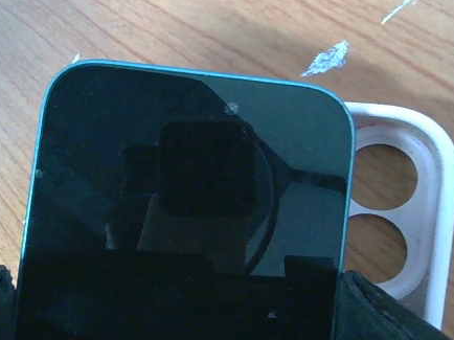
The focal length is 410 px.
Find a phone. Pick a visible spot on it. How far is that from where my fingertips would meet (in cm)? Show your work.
Where the fingertips would meet: at (174, 284), depth ≈ 9.6 cm
Phone: at (181, 265), depth ≈ 8.8 cm
Forward = object depth - fingertip depth = 8.8 - 9.6 = -0.8 cm
Right of the fingertips ≈ 0.1 cm
Down from the fingertips ≈ -0.7 cm
Total distance = sqrt(forward^2 + right^2 + down^2) = sqrt((-0.8)^2 + 0.1^2 + (-0.7)^2) = 1.1 cm
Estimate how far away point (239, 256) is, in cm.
8.7
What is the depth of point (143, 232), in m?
0.09
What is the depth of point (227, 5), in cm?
13.1
